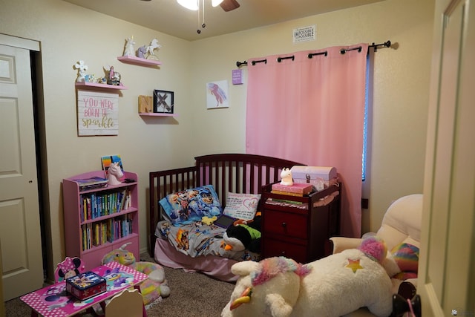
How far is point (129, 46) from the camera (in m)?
3.155
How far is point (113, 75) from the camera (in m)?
3.016
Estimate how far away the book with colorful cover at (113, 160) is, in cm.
309.4
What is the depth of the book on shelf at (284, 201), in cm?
246.1
